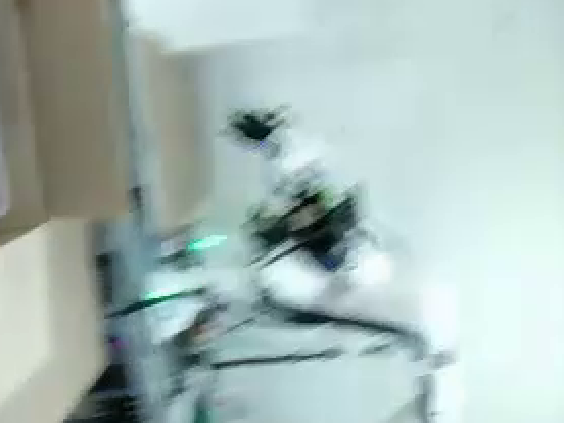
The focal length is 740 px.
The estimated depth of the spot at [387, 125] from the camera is 3.2 metres.
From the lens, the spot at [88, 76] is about 0.7 metres away.
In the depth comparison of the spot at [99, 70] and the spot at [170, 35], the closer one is the spot at [99, 70].
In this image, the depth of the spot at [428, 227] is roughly 3.3 metres.
